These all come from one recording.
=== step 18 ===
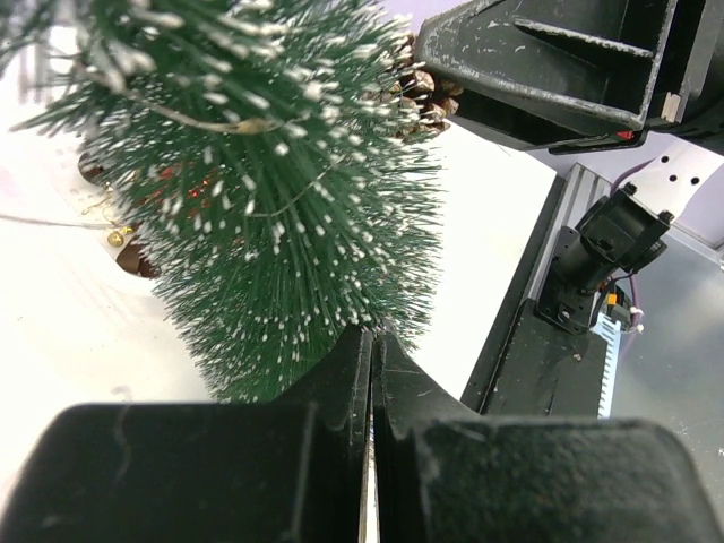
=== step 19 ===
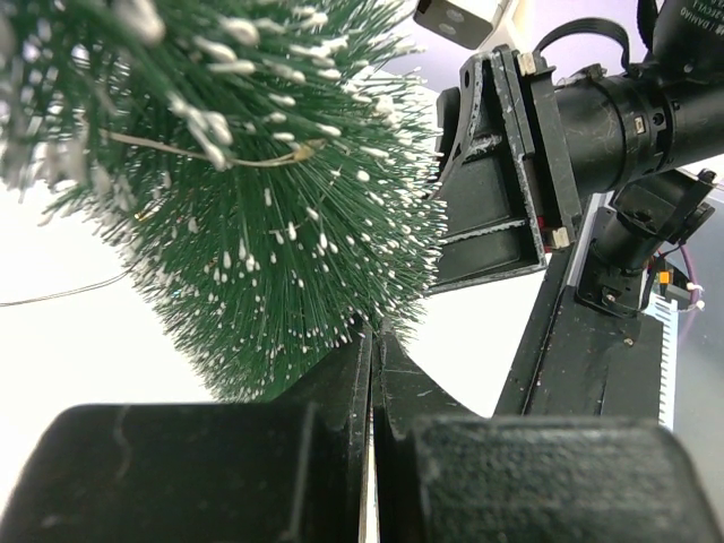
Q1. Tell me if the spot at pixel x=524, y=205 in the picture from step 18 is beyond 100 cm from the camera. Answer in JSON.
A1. {"answer": false}

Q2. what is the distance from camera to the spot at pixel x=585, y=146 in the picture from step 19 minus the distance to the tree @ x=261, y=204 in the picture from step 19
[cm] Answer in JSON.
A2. {"answer_cm": 11.2}

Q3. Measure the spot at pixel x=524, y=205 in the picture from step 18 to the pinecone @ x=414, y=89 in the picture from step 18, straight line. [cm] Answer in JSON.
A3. {"answer_cm": 58.2}

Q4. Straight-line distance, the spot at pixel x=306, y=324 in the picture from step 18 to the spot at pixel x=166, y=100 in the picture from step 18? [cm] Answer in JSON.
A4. {"answer_cm": 7.3}

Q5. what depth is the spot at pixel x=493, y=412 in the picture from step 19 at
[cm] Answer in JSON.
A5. {"answer_cm": 40.1}

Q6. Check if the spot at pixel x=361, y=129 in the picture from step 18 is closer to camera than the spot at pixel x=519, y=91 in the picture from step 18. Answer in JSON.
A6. {"answer": true}

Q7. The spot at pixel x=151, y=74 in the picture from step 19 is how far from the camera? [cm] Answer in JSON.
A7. {"answer_cm": 6.7}

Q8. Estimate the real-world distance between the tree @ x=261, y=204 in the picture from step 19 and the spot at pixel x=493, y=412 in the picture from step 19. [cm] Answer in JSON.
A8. {"answer_cm": 36.4}

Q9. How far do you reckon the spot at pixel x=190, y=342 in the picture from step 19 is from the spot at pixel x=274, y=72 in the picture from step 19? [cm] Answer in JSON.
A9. {"answer_cm": 8.3}

